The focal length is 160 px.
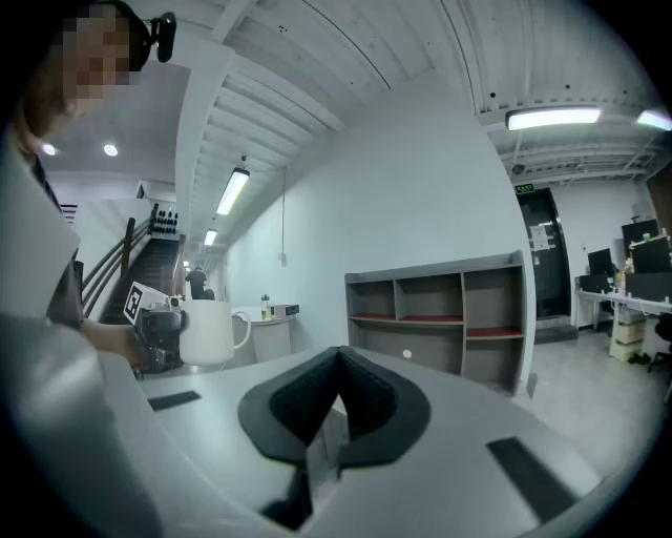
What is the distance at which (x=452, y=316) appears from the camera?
657 millimetres

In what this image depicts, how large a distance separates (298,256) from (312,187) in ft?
2.34

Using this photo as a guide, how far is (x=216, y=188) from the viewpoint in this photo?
2.06 metres

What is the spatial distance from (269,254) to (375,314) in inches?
65.63

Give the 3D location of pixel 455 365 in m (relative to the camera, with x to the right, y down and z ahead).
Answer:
(0.599, 0.494, 0.631)

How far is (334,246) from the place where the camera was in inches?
49.14

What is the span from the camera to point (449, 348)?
66.4 cm

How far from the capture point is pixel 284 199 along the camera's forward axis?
6.048 ft

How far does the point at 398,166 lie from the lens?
35.38 inches

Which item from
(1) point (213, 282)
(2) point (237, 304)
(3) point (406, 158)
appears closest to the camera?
(3) point (406, 158)

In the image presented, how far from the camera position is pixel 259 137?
1381mm

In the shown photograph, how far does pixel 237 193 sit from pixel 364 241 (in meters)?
1.89

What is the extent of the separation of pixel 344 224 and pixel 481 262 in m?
0.91

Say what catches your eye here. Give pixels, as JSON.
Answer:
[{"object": "cup", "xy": [209, 330]}]

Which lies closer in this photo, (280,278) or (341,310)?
(341,310)

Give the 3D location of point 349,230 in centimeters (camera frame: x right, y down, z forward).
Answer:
(8.0, -28.3, 115.5)

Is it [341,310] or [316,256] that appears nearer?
[341,310]

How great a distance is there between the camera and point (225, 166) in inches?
65.79
